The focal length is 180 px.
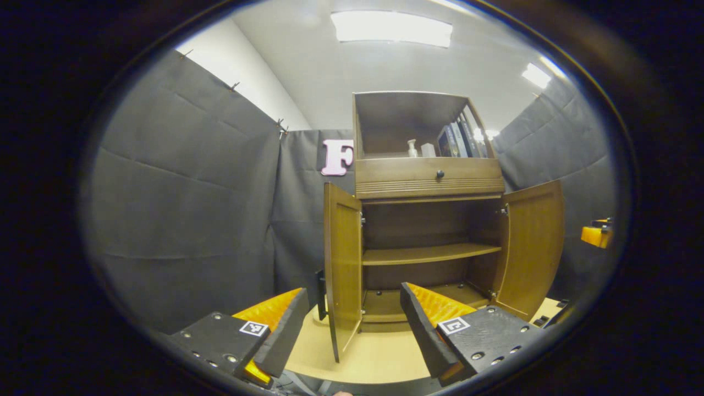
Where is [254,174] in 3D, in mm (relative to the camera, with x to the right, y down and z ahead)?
(-677, -210, 1082)

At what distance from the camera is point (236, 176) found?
0.918 meters

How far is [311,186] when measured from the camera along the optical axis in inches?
52.49

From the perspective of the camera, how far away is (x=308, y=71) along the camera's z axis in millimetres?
1625

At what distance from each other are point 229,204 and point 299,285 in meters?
0.795

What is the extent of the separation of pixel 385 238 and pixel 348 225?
0.581 m

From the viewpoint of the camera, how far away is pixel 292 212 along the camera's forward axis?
1247mm

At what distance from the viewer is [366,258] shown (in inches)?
25.26

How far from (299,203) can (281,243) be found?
0.361 metres

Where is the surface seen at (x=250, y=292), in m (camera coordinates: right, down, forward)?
(-0.609, 0.628, 0.797)

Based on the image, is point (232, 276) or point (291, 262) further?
point (291, 262)

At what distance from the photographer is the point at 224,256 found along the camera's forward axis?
72.4 centimetres

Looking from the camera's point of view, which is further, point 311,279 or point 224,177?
point 311,279

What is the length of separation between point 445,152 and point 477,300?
0.935 metres

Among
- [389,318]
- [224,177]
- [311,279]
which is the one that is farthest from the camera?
[311,279]

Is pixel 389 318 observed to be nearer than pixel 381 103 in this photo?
Yes

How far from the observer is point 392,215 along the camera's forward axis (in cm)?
97.3

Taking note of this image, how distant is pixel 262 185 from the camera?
114.9 cm

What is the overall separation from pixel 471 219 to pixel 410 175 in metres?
0.589

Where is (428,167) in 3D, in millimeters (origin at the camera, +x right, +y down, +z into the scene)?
(298, -147, 630)

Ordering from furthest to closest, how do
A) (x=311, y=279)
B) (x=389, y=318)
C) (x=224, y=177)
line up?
1. (x=311, y=279)
2. (x=224, y=177)
3. (x=389, y=318)

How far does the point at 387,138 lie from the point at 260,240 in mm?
1114

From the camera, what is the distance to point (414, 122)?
3.142 feet
